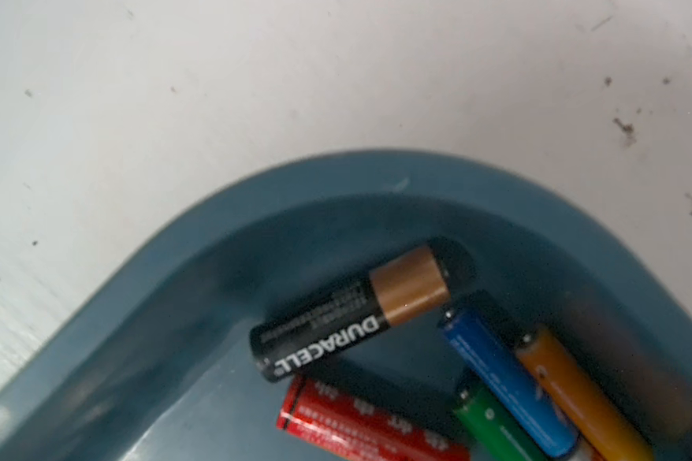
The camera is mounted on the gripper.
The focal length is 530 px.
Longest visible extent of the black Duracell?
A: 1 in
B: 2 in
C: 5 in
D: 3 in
B
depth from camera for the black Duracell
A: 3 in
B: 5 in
B
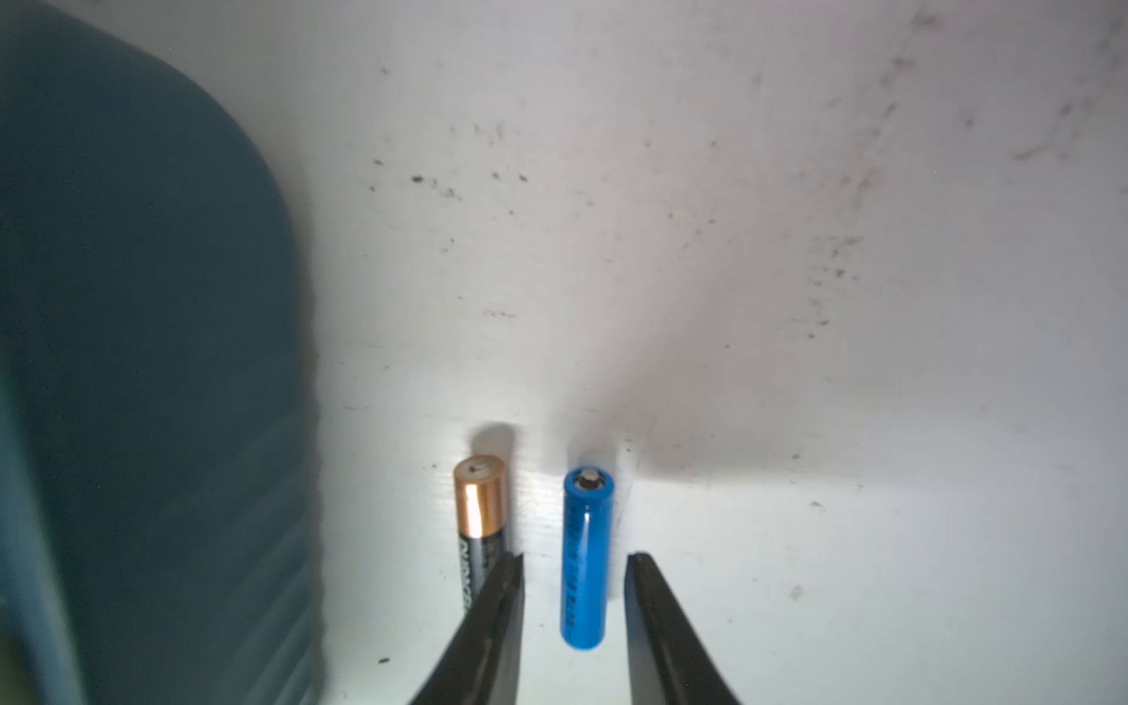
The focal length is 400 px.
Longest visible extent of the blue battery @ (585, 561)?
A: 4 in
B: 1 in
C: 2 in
C
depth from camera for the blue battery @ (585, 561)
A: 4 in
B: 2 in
A
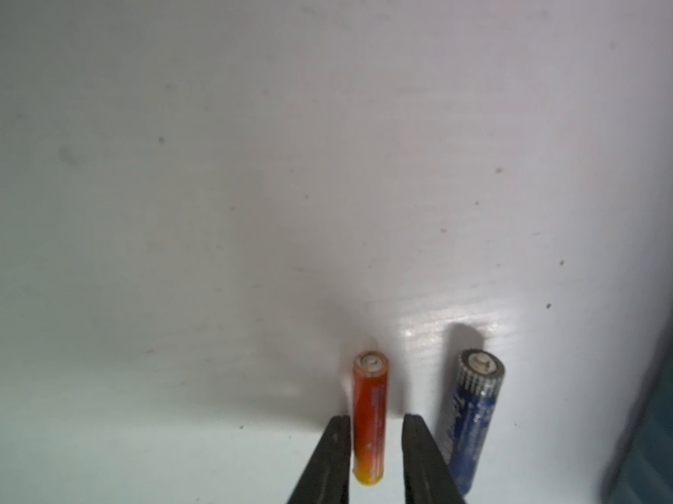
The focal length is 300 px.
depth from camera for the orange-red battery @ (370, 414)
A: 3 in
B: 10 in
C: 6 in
A
